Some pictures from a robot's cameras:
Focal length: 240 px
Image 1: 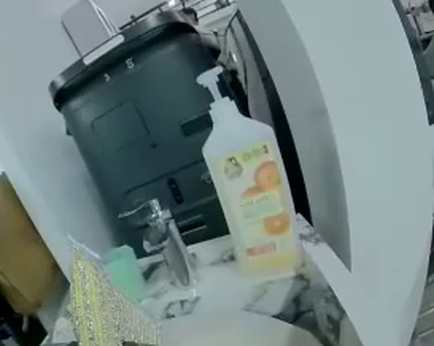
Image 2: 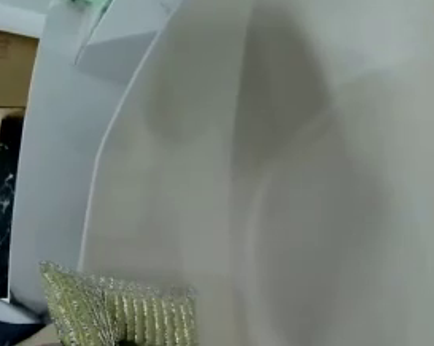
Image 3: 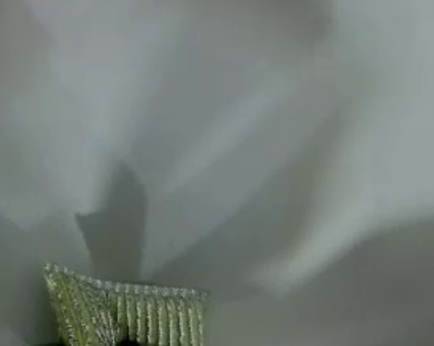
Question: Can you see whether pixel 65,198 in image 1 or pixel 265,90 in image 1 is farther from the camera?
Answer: pixel 265,90 in image 1

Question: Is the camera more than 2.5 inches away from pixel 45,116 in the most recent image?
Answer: Yes.

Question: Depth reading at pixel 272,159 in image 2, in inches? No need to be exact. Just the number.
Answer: 7

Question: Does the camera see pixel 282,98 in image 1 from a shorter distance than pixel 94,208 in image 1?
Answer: Yes.

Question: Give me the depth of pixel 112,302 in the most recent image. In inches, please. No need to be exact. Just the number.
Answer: 4

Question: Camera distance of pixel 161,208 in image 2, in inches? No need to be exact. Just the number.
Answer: 6

